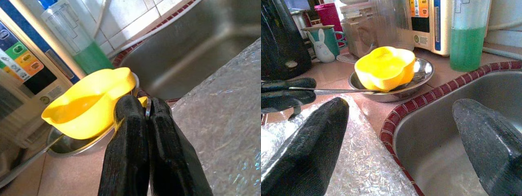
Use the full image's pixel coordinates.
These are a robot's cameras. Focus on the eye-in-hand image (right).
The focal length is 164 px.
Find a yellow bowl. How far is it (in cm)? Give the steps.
Position in the image: (384, 67)
Edges: (359, 79), (414, 55)
Size in pixels = √((414 - 359)² + (79 - 55)²) = 60 px
True size ≈ 10.4 cm
Distance from the camera = focal length × true size / size in pixels = 164 × 10.4 / 60 = 28.4 cm
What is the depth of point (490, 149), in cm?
6.7
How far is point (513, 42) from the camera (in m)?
0.394
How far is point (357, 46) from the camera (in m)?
0.451
